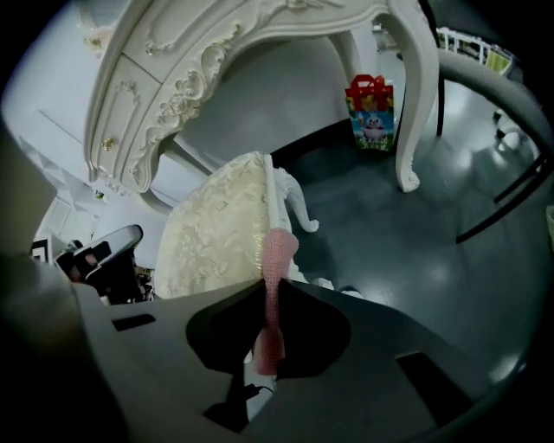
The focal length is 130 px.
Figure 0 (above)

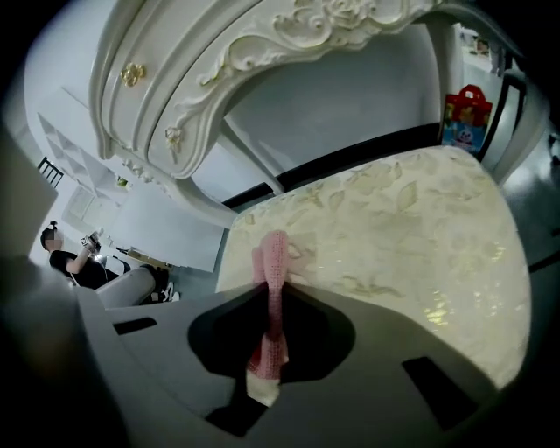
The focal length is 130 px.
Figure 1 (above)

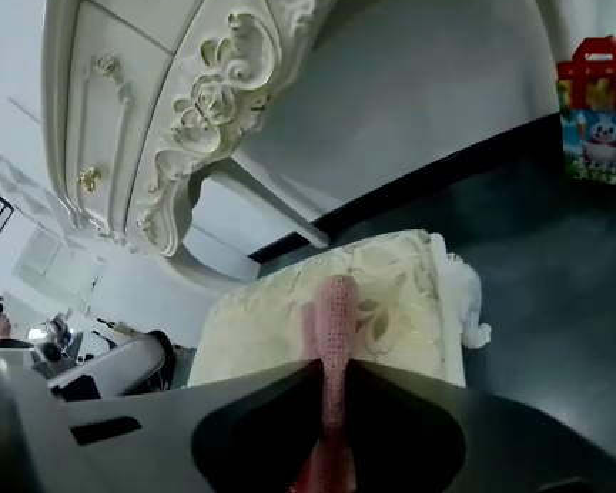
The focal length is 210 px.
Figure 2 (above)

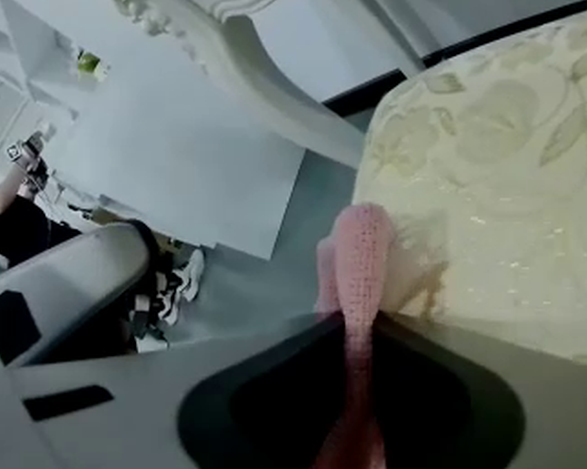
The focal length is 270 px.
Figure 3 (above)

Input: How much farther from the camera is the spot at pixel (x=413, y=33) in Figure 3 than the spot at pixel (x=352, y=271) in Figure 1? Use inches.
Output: 17.5
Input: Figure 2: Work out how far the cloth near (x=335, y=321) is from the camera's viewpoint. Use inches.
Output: 3.9
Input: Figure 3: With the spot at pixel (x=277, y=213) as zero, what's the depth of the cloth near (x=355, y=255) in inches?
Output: -37.3
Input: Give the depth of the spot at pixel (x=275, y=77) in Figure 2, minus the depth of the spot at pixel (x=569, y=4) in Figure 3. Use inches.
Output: -4.8
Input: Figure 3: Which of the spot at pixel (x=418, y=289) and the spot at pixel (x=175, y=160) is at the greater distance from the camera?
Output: spot at pixel (x=175, y=160)
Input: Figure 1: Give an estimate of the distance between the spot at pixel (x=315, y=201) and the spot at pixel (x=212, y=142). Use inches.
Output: 7.4
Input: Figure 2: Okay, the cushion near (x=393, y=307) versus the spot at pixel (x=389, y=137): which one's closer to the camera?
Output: cushion near (x=393, y=307)
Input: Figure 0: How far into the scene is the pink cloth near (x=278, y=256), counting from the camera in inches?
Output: 4.1
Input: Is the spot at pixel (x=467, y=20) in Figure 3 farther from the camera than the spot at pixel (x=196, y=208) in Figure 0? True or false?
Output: true
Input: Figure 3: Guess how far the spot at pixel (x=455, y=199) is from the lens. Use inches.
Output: 3.7
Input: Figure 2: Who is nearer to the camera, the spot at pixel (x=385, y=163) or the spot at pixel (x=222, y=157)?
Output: spot at pixel (x=222, y=157)
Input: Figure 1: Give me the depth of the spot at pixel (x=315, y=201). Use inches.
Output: 5.0
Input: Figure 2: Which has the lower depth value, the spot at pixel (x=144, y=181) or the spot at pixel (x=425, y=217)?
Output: spot at pixel (x=144, y=181)
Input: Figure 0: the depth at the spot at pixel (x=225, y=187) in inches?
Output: 7.2
